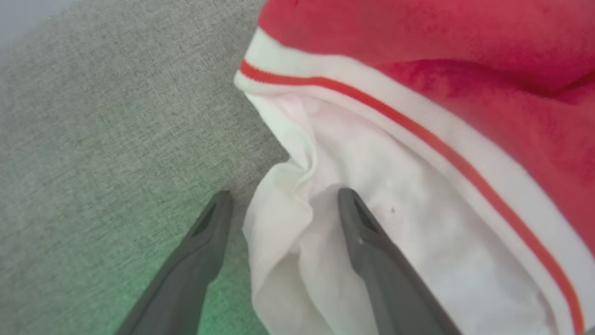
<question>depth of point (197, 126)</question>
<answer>103 millimeters</answer>
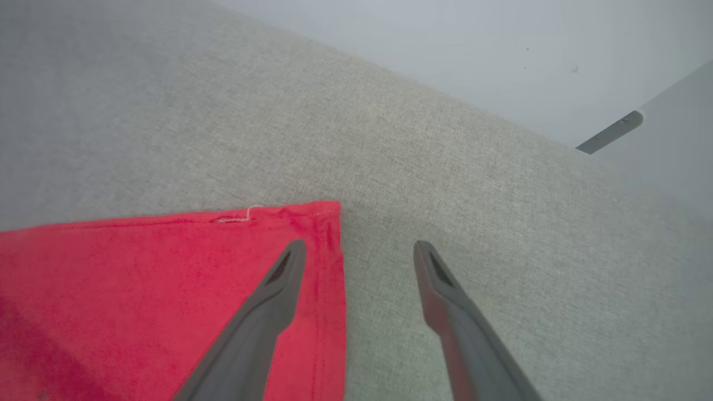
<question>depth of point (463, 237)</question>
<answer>204 millimeters</answer>
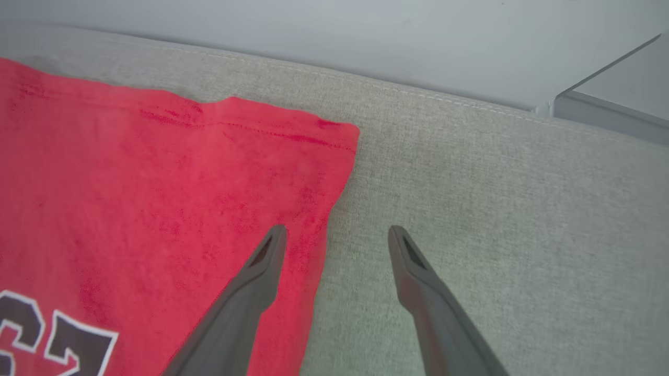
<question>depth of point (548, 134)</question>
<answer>184 millimeters</answer>
